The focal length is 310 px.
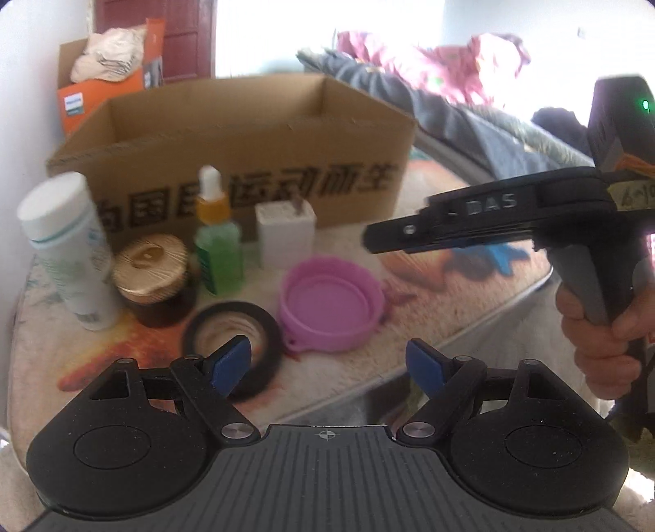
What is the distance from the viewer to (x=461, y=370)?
3.43 inches

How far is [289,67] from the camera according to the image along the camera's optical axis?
1.747 m

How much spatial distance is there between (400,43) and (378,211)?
2.949ft

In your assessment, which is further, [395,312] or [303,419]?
[395,312]

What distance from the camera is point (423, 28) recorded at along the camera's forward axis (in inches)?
69.22

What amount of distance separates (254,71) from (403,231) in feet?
6.750

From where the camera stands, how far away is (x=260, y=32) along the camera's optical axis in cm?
149.2

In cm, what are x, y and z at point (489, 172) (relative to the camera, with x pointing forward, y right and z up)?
(43.8, 26.4, 15.9)

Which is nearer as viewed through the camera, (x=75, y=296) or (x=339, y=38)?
(x=75, y=296)

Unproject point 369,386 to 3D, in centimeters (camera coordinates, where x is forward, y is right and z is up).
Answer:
(18.4, 2.6, -7.4)

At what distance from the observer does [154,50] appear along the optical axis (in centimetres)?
94.0

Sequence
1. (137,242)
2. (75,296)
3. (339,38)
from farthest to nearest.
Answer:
(339,38)
(137,242)
(75,296)

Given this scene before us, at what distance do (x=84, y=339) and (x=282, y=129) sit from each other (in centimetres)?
21.2

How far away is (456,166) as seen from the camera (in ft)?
1.657

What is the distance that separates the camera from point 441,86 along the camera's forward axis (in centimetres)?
69.7

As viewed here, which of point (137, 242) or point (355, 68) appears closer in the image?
point (137, 242)

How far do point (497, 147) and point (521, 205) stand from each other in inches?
16.54

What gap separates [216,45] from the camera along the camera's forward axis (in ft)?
4.751

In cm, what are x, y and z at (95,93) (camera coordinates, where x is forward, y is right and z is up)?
(80.3, -92.9, 69.9)

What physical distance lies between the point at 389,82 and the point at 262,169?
0.637 m

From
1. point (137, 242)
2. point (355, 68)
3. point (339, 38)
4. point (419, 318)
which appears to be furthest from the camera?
point (339, 38)

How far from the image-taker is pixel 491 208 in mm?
112

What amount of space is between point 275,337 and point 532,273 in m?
0.279
